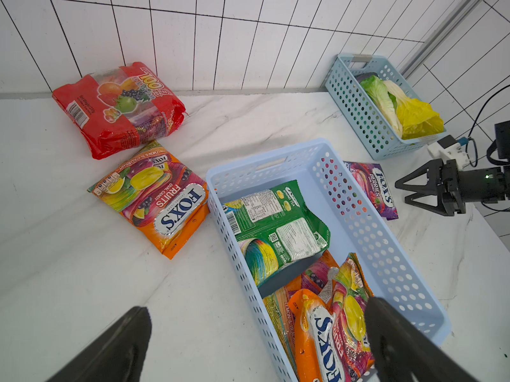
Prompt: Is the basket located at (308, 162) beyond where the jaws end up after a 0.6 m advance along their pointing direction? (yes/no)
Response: No.

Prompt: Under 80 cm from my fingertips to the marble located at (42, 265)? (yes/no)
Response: Yes.

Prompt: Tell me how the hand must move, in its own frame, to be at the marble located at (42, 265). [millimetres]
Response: Left by 259 mm; down by 116 mm; forward by 144 mm.

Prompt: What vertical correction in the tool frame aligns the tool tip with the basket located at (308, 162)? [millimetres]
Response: Down by 64 mm.

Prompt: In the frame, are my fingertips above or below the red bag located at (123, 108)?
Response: Below.

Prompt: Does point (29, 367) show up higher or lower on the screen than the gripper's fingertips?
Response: Lower.

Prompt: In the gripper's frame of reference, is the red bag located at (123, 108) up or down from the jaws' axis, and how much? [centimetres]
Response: Up by 4 cm.

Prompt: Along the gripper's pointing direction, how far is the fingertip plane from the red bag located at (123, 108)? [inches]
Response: 12 in.

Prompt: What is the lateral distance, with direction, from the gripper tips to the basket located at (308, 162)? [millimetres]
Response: Right by 136 mm.

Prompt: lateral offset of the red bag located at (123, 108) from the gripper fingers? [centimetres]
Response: Left by 20 cm.

